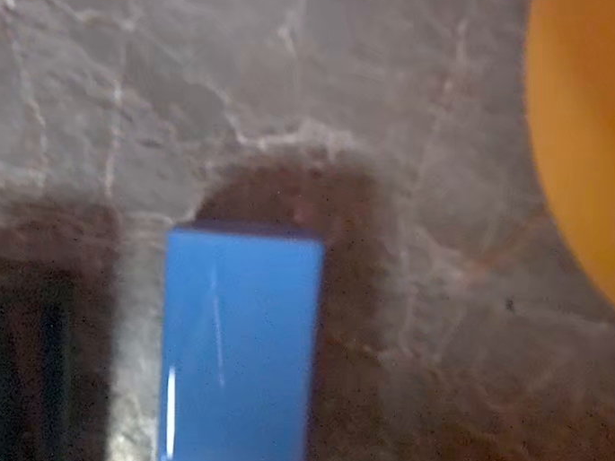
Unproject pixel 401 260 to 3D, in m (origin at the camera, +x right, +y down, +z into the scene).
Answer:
(0.013, 0.005, 0.092)

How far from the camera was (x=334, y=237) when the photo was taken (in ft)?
0.30

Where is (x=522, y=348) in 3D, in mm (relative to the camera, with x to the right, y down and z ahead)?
(32, 17, 94)

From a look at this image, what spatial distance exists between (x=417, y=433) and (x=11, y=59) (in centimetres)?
8.0

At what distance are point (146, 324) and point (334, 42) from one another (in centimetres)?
4.6

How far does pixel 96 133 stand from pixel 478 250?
0.06 meters

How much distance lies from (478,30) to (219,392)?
0.06 m

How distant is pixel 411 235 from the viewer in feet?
0.30

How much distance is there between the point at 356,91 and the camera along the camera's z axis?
90 mm

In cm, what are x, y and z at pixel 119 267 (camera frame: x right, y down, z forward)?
(-2.9, 0.5, 9.0)

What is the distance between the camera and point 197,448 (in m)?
0.07

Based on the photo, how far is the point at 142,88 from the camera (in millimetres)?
88

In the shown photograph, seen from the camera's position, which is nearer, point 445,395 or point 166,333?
point 166,333

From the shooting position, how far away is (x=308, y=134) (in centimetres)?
9.0

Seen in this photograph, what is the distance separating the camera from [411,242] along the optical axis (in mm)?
92

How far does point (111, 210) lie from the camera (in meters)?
0.09

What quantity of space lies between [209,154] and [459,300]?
0.04m

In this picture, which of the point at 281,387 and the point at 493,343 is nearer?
the point at 281,387

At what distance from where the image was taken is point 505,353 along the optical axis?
94mm

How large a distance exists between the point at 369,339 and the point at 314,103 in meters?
0.03
